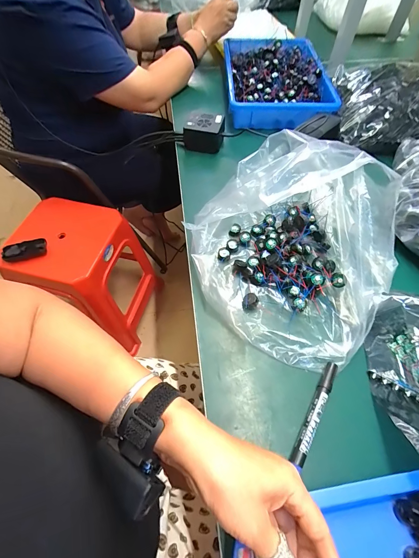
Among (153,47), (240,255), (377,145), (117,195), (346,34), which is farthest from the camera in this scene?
(153,47)

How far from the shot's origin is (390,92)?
565 mm

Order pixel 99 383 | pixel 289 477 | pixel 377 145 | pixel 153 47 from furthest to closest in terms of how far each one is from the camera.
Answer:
pixel 153 47
pixel 377 145
pixel 99 383
pixel 289 477

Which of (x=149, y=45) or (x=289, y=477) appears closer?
(x=289, y=477)

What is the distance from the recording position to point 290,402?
1.129ft

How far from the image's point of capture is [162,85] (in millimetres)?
745

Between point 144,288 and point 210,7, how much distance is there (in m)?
0.89

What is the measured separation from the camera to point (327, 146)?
1.053 ft

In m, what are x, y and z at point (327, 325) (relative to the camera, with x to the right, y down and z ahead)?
(0.167, 0.066, 0.391)

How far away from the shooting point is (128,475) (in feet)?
0.77

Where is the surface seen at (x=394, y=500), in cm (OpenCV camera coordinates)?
(19.4, 23.2, 28.9)

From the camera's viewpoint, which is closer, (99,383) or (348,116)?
(99,383)

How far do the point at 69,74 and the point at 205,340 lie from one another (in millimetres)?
723

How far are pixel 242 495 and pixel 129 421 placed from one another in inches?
4.07

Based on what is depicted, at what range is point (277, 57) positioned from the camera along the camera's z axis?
73.8 cm

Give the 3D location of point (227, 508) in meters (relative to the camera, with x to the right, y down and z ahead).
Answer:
(0.013, 0.164, 0.198)

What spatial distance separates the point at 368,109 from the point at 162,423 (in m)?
0.68

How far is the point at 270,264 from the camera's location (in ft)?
1.34

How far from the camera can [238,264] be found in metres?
0.43

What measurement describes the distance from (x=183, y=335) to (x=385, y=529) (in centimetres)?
92.8

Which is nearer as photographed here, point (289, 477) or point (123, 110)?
point (289, 477)

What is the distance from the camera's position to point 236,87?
2.281ft

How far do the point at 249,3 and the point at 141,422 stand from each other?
1.31 metres
